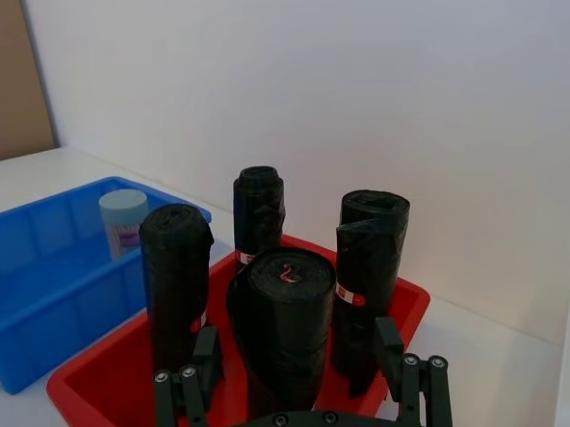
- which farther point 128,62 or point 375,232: point 128,62
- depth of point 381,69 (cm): 37.4
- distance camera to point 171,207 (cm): 23.3
